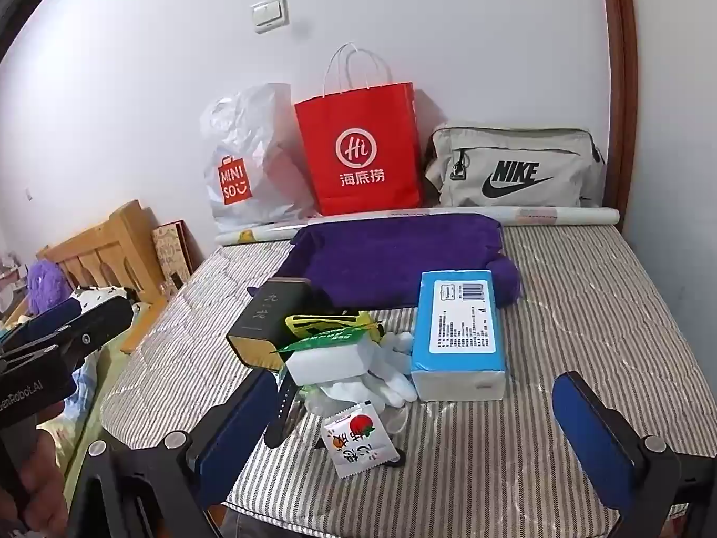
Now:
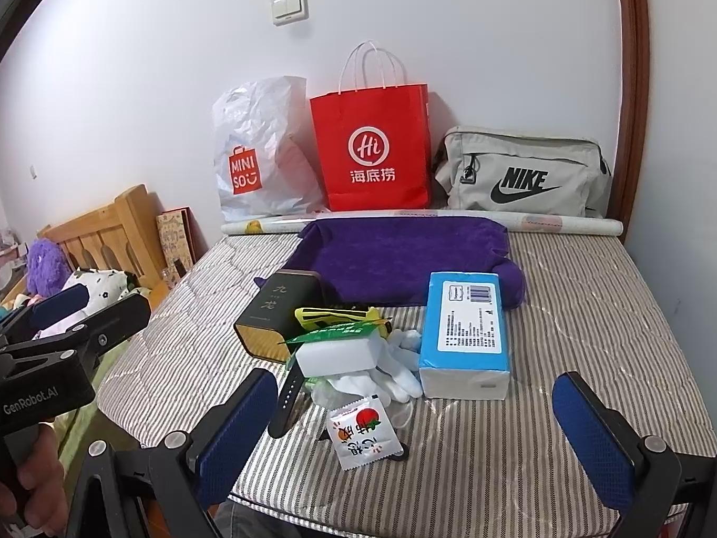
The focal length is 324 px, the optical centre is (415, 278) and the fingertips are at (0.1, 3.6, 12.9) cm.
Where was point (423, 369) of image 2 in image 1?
[416, 372]
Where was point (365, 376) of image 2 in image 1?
[357, 382]
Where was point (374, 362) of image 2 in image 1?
[365, 368]
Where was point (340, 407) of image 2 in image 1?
[334, 414]
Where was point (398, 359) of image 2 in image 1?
[391, 363]
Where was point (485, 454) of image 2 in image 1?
[483, 456]
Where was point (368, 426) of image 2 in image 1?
[362, 433]
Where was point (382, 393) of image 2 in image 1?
[375, 399]
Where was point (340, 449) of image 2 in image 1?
[336, 457]
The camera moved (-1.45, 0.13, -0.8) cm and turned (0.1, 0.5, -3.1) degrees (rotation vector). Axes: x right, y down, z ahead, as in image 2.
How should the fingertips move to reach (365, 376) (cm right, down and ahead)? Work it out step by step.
Same point in image 1: (357, 382)
Lens distortion: small
Without the rotation = (357, 382) rotated by (-0.1, -0.5, 3.1) degrees = (348, 379)
Parallax in x = 348 - 365 = -17 px
Pixels from centre = 348 - 415 = -67 px
Depth = (focal length * move right - pixels from centre * move ahead) / parallax = (324 * (-1.45) - (-67) * (-0.8)) / (-17) = (-469.8 - 53.6) / (-17) = -523.4 / (-17) = 30.8 cm
Right of the camera ~ -5.0 cm
Down from the camera ~ 9.7 cm
From the fingertips = (right, down, depth) - fingertips = (-5.0, 9.7, 30.8) - (0.1, 3.6, 12.9) = (-5.1, 6.1, 17.9) cm
Would the fingertips close on that exact spot? no
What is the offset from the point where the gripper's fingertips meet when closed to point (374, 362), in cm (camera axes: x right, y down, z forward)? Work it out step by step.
Same point in image 1: (365, 368)
Lens distortion: small
Without the rotation = (365, 368) rotated by (-0.1, -0.5, 3.1) degrees = (357, 366)
Parallax in x = 357 - 374 = -17 px
Pixels from centre = 357 - 415 = -58 px
Depth = (focal length * move right - pixels from centre * move ahead) / parallax = (324 * (-1.45) - (-58) * (-0.8)) / (-17) = (-469.8 - 46.4) / (-17) = -516.2 / (-17) = 30.4 cm
Right of the camera ~ -4.0 cm
Down from the camera ~ 8.1 cm
From the fingertips = (right, down, depth) - fingertips = (-4.0, 8.1, 30.4) - (0.1, 3.6, 12.9) = (-4.1, 4.5, 17.5) cm
Would the fingertips close on that exact spot? no
